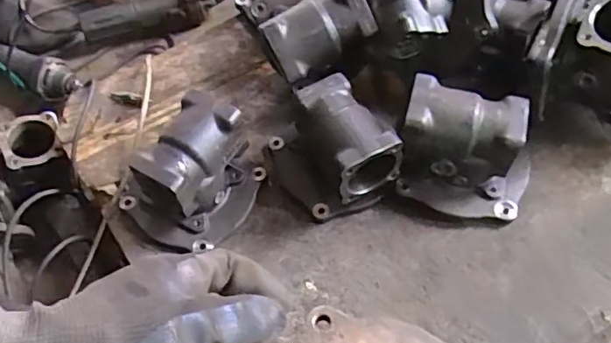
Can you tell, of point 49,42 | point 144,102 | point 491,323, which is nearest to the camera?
point 491,323

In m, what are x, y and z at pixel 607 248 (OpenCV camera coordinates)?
(0.333, 0.085, 0.655)

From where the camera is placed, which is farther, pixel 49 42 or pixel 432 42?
pixel 49 42

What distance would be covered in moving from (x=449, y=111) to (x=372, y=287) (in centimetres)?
21.1

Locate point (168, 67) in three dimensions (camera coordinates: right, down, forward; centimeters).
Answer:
(-20.0, -15.1, 84.6)

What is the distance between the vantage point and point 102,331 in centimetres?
24.6

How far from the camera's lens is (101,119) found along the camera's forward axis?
78.8 centimetres

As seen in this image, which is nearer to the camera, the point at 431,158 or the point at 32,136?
the point at 431,158

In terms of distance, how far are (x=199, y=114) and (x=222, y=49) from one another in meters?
0.24

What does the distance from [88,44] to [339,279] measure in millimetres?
724

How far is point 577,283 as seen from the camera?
634 millimetres

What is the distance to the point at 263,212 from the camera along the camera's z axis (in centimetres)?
70.8

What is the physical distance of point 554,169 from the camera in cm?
72.3

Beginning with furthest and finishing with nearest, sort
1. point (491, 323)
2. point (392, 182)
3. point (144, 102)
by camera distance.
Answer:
point (144, 102)
point (392, 182)
point (491, 323)

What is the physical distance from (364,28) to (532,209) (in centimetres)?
28.7

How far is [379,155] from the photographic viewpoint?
0.63m

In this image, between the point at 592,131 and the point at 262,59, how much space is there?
45.4 cm

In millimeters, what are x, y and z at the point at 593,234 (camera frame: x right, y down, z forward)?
(321, 71, 665)

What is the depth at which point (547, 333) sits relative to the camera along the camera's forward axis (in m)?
0.61

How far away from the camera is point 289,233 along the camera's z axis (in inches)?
27.36

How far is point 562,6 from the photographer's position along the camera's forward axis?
2.101ft

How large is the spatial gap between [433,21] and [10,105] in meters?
0.81

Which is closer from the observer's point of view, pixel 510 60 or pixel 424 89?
pixel 424 89
